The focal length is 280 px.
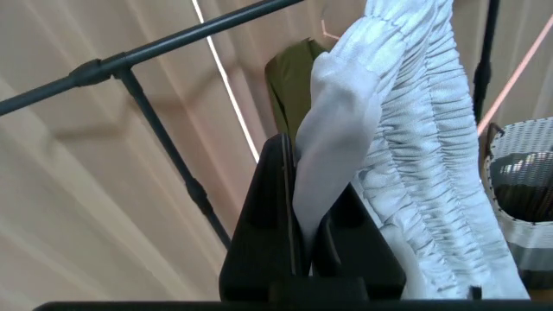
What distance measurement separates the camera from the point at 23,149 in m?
0.644

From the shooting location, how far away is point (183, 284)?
3.312 ft

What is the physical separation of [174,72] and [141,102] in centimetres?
21.5

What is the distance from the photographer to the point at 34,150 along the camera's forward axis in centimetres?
64.2

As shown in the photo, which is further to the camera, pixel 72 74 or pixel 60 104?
pixel 60 104

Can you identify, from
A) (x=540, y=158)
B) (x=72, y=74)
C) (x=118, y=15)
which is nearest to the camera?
(x=72, y=74)

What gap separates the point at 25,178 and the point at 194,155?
40.0cm

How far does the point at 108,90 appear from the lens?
64.2 cm

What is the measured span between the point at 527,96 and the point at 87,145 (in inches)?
58.29

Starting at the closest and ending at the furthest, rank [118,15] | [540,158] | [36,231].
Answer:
[118,15], [36,231], [540,158]

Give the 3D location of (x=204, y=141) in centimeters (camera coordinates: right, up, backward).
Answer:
(-19.0, 3.9, -78.9)

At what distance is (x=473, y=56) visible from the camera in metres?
0.869

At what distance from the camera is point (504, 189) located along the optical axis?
3.667ft

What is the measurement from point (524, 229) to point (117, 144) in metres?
1.059

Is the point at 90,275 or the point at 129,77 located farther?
the point at 90,275

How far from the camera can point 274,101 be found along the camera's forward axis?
71.6 centimetres

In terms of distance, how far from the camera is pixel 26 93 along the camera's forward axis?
42.4 centimetres

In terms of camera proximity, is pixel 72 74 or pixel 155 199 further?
pixel 155 199

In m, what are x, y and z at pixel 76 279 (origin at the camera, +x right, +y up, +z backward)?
(-0.608, -0.387, -0.867)

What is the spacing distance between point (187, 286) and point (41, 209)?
53.5 centimetres

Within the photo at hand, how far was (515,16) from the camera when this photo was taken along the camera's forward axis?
83.8 centimetres

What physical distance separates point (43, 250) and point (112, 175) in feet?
1.044

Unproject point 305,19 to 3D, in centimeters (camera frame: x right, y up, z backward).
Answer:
(7.7, 31.6, -65.5)
